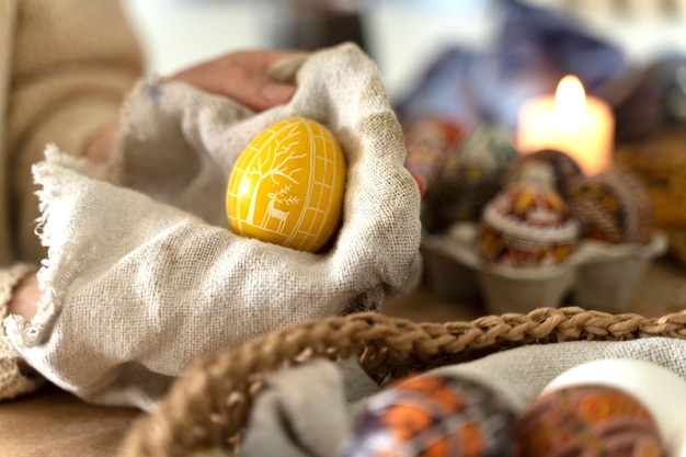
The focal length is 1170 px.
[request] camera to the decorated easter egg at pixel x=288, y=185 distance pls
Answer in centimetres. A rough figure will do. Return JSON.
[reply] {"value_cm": 53}
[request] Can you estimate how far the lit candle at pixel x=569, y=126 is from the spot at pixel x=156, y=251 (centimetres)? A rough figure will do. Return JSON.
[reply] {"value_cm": 37}
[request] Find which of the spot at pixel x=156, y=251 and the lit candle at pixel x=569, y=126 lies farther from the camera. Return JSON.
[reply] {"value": "lit candle at pixel x=569, y=126"}
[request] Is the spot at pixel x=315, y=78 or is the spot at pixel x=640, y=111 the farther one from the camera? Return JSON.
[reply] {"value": "spot at pixel x=640, y=111"}
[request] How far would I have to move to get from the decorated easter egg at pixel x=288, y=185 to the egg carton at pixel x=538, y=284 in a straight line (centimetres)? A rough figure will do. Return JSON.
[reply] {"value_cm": 17}
